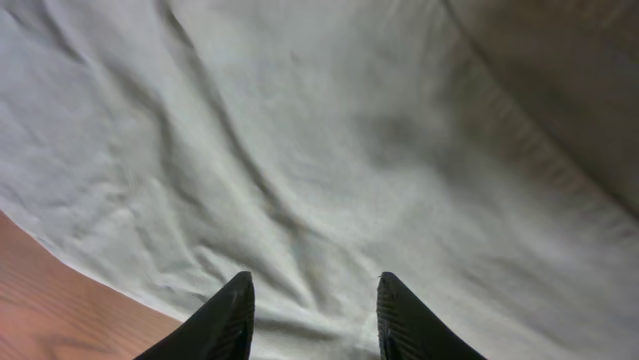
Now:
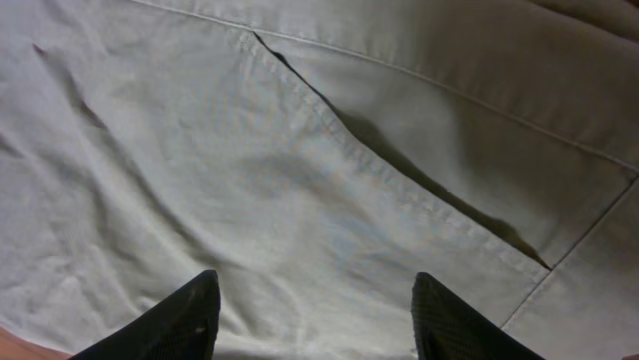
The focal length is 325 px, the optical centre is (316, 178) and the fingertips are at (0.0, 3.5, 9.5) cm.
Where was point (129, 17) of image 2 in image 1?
out of view
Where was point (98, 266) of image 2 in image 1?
[156, 203]
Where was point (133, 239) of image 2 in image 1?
[198, 181]
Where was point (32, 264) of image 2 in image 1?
[83, 186]
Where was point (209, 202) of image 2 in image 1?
[302, 157]
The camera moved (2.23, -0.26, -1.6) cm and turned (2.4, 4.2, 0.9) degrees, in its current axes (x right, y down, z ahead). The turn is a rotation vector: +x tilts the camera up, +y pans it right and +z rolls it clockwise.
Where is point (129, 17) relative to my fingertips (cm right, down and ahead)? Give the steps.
In image 1: out of view, so can't triangulate
Depth by eye ≈ 17.3 cm
Right of the camera ≈ -10.1 cm
Down from the camera ≈ -8.7 cm
From the fingertips = (right, down, depth) - fingertips = (-10.1, -8.7, 17.3) - (0.0, 3.5, 9.5) = (-10.1, -12.2, 7.8) cm
Between the fingers? no
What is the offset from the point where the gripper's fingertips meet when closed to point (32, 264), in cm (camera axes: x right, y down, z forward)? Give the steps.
In image 1: (83, 186)
Lens distortion: too large to triangulate
Depth by eye ≈ 24.1 cm
Right of the camera ≈ -21.3 cm
Down from the camera ≈ 6.4 cm
From the fingertips = (right, down, depth) - fingertips = (-21.3, 6.4, 24.1) - (0.0, 3.5, 9.5) = (-21.3, 2.9, 14.6) cm
Between the fingers? no
